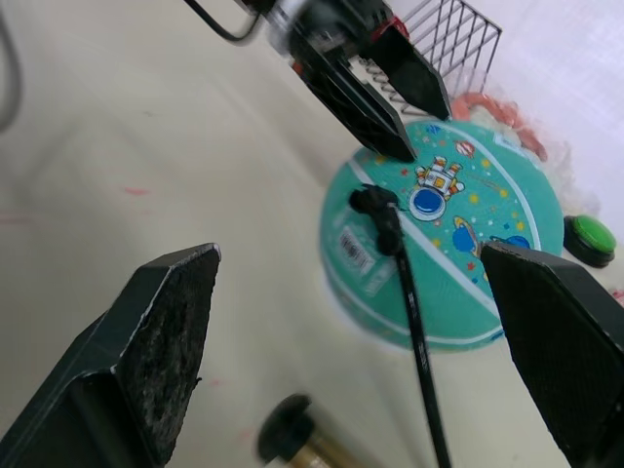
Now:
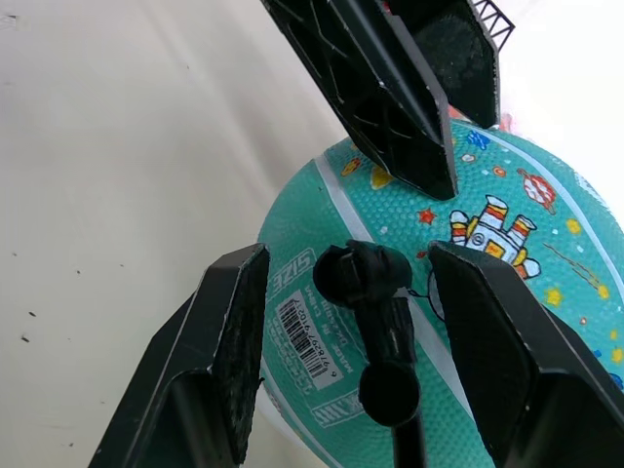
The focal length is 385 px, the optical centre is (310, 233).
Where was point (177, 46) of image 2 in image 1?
[249, 103]
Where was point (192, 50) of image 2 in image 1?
[259, 103]
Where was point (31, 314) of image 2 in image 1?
hidden
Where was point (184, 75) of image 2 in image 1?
[258, 123]
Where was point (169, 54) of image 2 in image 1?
[245, 110]
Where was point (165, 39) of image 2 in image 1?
[240, 100]
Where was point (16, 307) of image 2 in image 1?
hidden
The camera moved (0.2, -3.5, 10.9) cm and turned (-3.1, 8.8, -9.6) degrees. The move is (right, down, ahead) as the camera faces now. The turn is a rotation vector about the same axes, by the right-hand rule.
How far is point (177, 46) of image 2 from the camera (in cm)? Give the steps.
Same point in image 1: (249, 103)
Lens distortion: small
With the camera's turn undone = (249, 103) rotated by (3.1, -8.8, 9.6) degrees = (211, 61)
Shift in x = 211 − 177 = 34 px
Pixels from centre = 211 − 310 = -99 px
Depth = (focal length × move right − pixels from centre × move ahead) / shift = (385 × 0.2 − (-99) × 10.9) / 34 = (77 − (-1079.1)) / 34 = 1156.1 / 34 = 34.0 cm
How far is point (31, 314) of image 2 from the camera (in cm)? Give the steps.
Same point in image 1: hidden, so can't triangulate
Depth by eye ≈ 16.5 cm
